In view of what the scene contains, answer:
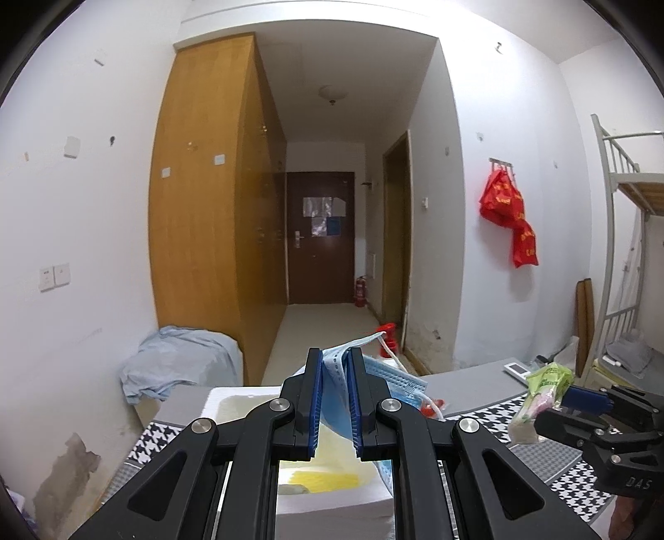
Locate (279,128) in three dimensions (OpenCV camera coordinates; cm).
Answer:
(-68.0, -199.3, 266.3)

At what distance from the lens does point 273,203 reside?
2.638 meters

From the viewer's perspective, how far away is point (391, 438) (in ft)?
0.213

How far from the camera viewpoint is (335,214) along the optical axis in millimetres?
3783

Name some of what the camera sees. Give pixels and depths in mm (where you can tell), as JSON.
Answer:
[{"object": "bunk bed", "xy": [622, 269]}, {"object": "open white foam box", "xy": [332, 494], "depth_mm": 141}, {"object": "blue face mask", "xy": [397, 381], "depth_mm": 119}]

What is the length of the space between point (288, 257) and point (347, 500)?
3834mm

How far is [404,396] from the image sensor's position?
4.59 inches

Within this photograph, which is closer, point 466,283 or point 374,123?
point 466,283

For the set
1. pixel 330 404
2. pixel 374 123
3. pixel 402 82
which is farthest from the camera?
pixel 374 123

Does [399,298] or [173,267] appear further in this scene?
[399,298]

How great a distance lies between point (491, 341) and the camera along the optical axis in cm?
143.8

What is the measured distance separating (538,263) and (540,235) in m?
0.253

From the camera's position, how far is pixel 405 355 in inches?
87.96

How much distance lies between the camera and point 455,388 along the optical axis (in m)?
0.519

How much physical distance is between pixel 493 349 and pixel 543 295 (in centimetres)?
59.8

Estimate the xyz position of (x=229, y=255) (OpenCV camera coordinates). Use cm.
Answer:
(-57.1, -18.4, 131.3)

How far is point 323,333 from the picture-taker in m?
2.864

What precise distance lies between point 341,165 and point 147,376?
12.191 ft
